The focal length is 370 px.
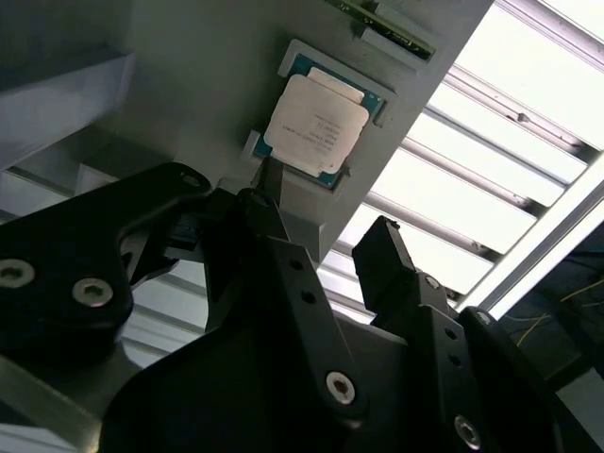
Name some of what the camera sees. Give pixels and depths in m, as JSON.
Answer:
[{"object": "cpu", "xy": [315, 119], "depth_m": 0.182}]

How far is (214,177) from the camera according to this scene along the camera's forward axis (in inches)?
8.50

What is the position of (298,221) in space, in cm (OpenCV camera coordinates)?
(-0.1, -0.2, 22.3)

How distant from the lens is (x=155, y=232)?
0.097 meters

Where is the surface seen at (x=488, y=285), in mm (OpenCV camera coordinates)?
(131, 43, 259)

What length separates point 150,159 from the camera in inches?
8.28

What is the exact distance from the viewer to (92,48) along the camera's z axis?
0.597 ft

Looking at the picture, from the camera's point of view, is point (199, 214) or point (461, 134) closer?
point (199, 214)

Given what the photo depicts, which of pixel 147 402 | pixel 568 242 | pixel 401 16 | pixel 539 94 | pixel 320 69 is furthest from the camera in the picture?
pixel 568 242

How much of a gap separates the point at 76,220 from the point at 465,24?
180 millimetres

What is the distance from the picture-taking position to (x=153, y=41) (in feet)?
0.589

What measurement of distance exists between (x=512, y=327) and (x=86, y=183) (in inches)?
61.55

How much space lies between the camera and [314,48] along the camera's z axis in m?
0.170

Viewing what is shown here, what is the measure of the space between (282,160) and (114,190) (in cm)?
11.6

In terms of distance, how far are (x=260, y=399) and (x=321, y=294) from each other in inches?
1.02

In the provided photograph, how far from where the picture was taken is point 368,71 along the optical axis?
0.600 ft

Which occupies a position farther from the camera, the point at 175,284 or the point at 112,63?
the point at 175,284

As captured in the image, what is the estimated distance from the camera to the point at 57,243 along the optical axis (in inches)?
2.67
